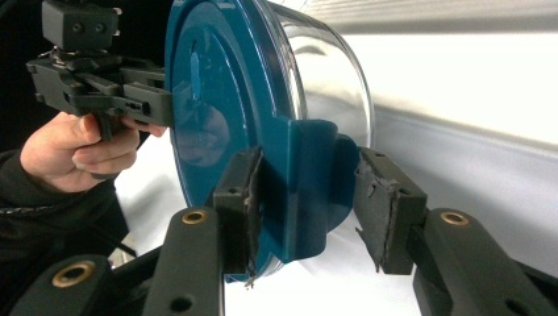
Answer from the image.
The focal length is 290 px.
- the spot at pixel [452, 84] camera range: 200 mm
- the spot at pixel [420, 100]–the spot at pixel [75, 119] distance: 274 mm
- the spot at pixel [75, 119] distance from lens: 235 mm
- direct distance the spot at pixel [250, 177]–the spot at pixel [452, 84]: 187 mm
